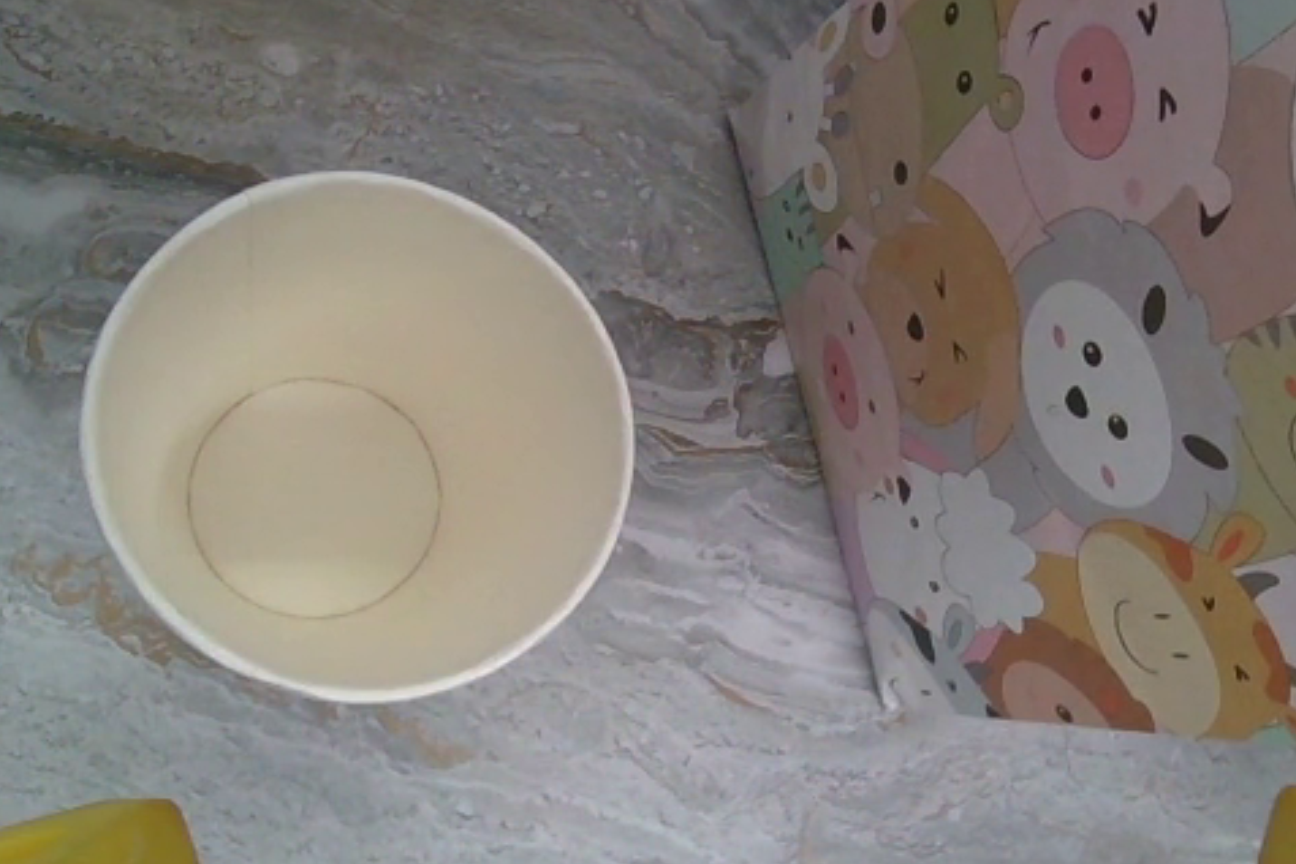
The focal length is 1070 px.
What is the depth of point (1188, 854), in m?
0.405
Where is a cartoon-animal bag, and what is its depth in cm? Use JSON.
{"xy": [1156, 191], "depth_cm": 20.2}
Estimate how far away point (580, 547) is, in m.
0.195
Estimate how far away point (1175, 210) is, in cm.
20.0
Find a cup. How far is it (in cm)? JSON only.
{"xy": [357, 411], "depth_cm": 27.5}
